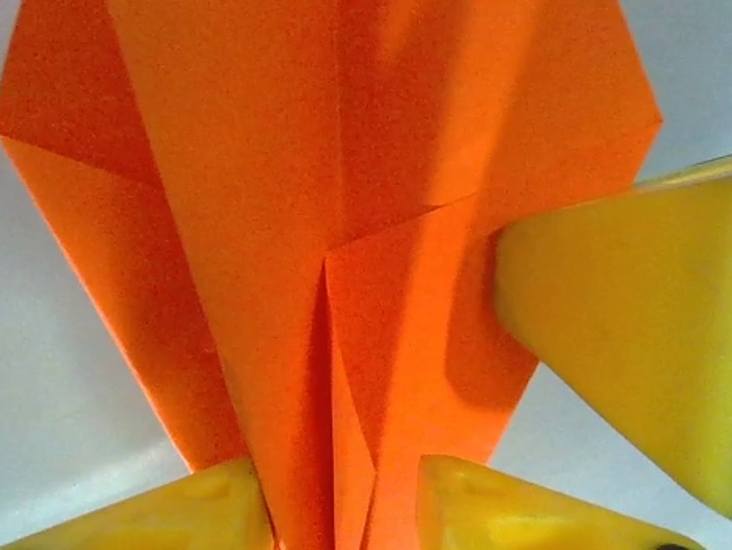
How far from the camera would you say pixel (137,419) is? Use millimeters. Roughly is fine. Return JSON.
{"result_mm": 105}
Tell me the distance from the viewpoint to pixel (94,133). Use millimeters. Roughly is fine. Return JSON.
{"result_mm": 72}
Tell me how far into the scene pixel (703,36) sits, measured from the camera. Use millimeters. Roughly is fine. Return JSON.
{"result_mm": 138}
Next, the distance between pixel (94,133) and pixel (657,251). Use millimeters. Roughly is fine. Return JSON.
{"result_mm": 65}
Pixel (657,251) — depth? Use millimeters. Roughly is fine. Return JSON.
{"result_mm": 66}
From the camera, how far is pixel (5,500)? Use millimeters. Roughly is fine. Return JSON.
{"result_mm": 99}
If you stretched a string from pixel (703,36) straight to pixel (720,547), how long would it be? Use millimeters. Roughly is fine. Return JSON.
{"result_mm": 149}
